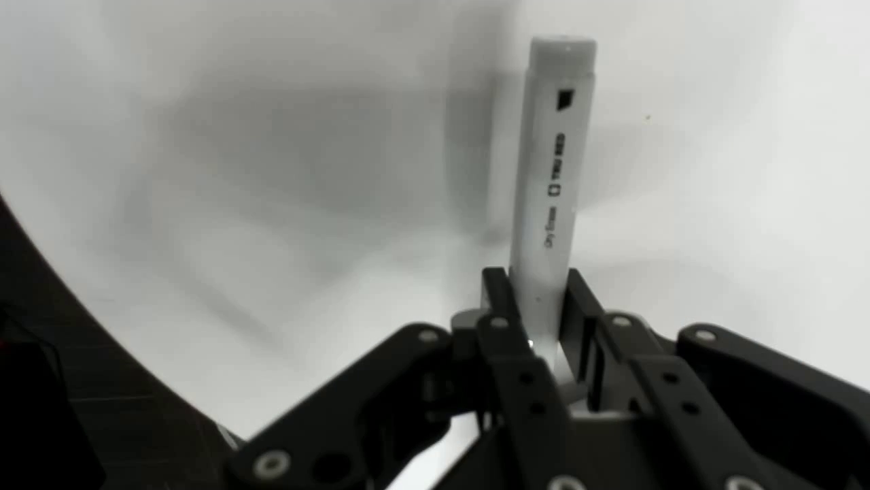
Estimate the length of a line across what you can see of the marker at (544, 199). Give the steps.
Physical span ≈ 1.7 cm
Endpoints: (515, 197), (575, 203)
Span in the image = √((575 - 515)² + (203 - 197)²) = 60 px
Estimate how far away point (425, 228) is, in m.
0.217
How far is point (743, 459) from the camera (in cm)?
7.4
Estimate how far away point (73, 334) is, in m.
1.149
